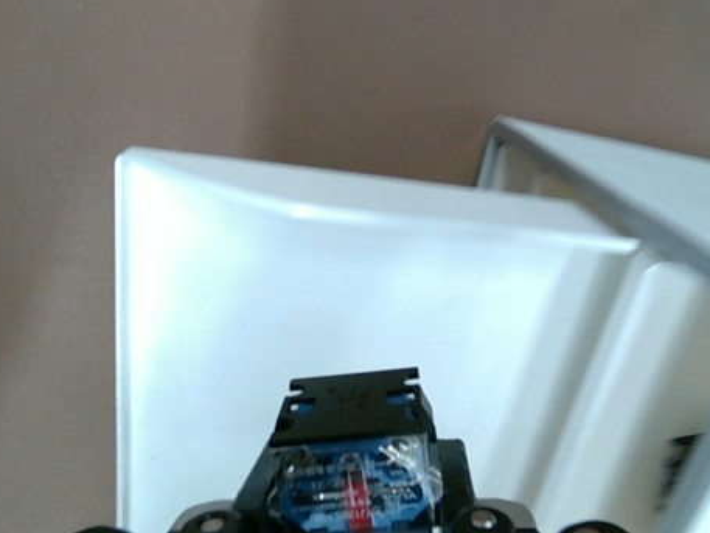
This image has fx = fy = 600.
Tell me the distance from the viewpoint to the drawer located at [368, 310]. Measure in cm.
The drawer located at [368, 310] sits about 32.1cm away.
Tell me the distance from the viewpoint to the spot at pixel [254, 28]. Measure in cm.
The spot at pixel [254, 28] sits about 38.6cm away.
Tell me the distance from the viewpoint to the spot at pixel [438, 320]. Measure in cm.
The spot at pixel [438, 320] sits about 33.0cm away.
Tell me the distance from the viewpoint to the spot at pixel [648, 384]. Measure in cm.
The spot at pixel [648, 384] sits about 26.8cm away.
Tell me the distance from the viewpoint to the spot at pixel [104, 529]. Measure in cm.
The spot at pixel [104, 529] sits about 11.8cm away.
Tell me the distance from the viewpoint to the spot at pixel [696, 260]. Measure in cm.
The spot at pixel [696, 260] sits about 21.5cm away.
